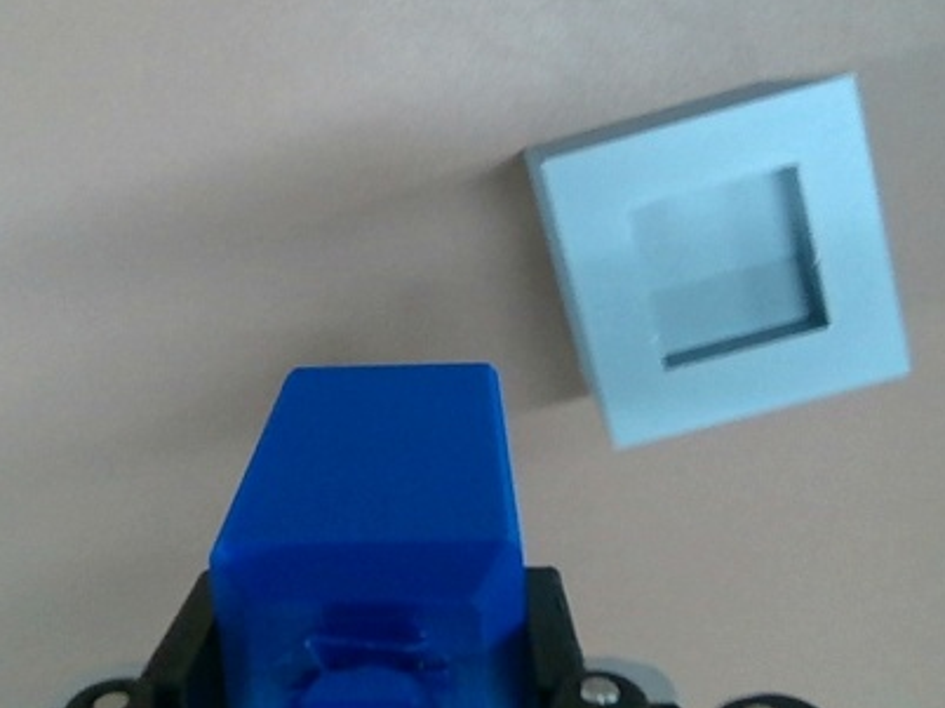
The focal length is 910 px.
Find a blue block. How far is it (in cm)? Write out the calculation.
Pixel: (718, 241)
Opposite edges: (565, 300), (879, 217)
Span in pixels = √((879 − 565)² + (300 − 217)²) = 325 px
Real span ≈ 9.3 cm
Depth = focal length × real span / span in pixels = 910 × 9.3 / 325 = 26.0 cm
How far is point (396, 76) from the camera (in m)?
0.331
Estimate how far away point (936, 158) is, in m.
0.332
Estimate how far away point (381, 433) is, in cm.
16.3
